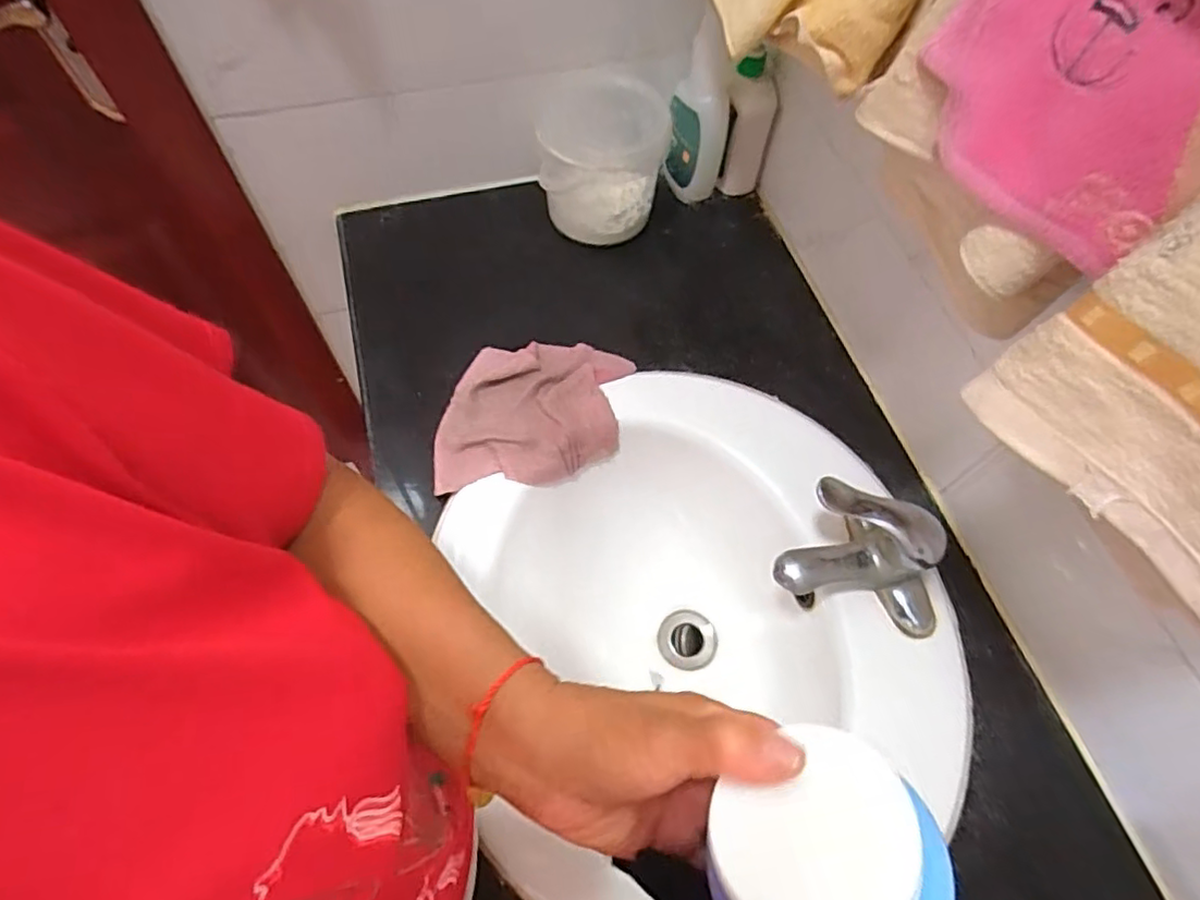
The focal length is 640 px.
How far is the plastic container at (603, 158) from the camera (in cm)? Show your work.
Edge pixels: (601, 70), (601, 247)
Actual span ~ 20.5 cm
Span in pixels = 247 - 70 = 177 px
Depth = focal length * actual span / span in pixels = 640 * 20.5 / 177 = 74.1 cm
